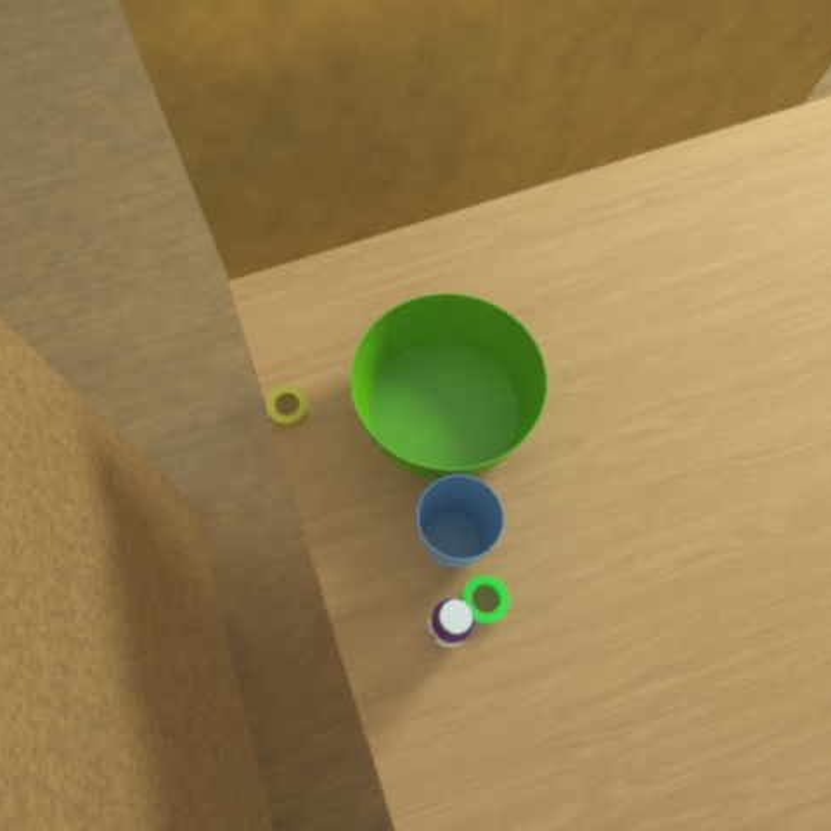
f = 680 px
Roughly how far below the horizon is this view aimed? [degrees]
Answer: 68 degrees
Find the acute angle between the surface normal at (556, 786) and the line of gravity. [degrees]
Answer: 0 degrees
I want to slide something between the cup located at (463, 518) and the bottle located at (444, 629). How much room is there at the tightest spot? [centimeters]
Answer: 4 centimetres
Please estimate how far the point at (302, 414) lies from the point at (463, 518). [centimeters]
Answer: 24 centimetres
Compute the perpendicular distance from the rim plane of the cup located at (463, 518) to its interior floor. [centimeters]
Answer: 11 centimetres
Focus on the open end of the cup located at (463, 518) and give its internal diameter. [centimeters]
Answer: 9 centimetres
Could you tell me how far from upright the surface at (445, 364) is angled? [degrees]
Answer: 90 degrees
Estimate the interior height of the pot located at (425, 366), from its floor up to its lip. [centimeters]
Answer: 9 centimetres
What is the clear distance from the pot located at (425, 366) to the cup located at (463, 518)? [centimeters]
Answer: 1 centimetre
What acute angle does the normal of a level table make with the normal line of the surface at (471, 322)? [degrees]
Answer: 80 degrees
